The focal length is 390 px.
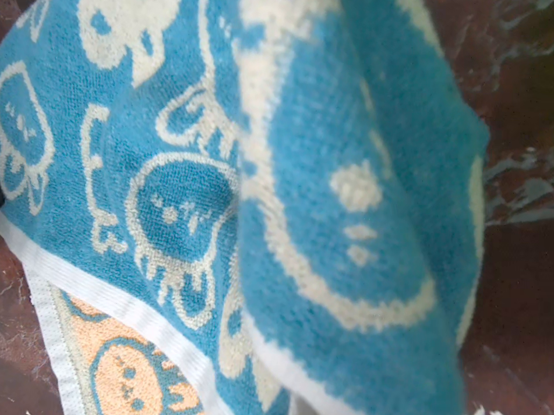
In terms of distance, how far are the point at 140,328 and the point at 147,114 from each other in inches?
3.31

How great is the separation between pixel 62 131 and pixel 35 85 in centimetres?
2.2

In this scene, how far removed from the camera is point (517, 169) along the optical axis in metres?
0.13

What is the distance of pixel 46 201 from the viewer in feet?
0.59

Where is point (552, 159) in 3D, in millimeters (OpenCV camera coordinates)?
(85, -13, 127)

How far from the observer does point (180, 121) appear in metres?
0.15

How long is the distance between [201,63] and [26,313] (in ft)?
0.55

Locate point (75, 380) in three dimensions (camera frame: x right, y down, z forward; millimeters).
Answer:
(-104, 84, 191)

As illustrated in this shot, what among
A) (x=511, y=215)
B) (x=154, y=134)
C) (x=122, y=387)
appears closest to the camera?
(x=511, y=215)

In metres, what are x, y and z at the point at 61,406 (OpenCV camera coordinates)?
(-0.117, 0.101, 0.199)

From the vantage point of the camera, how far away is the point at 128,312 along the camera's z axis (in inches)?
6.61

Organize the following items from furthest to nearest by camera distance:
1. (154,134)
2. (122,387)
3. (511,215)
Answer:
(122,387)
(154,134)
(511,215)

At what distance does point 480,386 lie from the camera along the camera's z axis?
0.13m

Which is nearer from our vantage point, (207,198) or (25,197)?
(207,198)

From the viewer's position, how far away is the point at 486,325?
130 mm

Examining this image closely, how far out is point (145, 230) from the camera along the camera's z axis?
0.523 feet

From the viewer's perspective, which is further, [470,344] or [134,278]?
[134,278]

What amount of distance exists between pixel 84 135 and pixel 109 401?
11.9cm

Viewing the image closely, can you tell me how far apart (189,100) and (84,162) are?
5.9cm

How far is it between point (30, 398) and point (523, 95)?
26.7 centimetres

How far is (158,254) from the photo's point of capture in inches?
6.22

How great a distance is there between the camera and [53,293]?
19.3 centimetres
